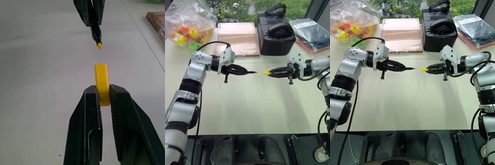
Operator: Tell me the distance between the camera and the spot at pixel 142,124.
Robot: The scene depth at the spot at pixel 142,124 is 62 mm.
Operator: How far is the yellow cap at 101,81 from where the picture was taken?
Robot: The picture puts the yellow cap at 101,81 at a depth of 98 mm.
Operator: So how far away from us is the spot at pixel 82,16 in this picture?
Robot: The range from the camera to the spot at pixel 82,16 is 154 mm.
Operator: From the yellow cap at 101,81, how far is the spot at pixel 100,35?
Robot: A string stretched from the yellow cap at 101,81 to the spot at pixel 100,35 would measure 91 mm.
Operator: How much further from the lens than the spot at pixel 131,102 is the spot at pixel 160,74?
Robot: Seen from the camera, the spot at pixel 160,74 lies further off than the spot at pixel 131,102 by about 228 mm.
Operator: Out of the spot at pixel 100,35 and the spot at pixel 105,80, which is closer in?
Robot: Depth-wise, of the spot at pixel 100,35 and the spot at pixel 105,80, the nearer is the spot at pixel 105,80.
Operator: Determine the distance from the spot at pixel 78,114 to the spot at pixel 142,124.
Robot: Measured point to point, the spot at pixel 78,114 and the spot at pixel 142,124 are 31 mm apart.
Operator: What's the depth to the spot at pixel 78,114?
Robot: The estimated depth of the spot at pixel 78,114 from the camera is 68 mm.
